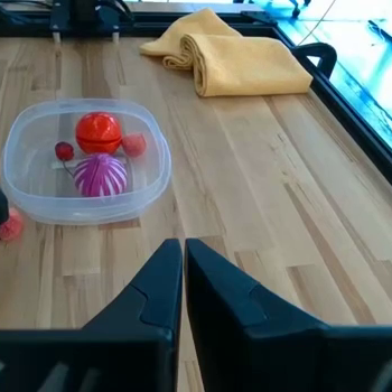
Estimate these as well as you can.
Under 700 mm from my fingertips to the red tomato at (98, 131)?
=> yes
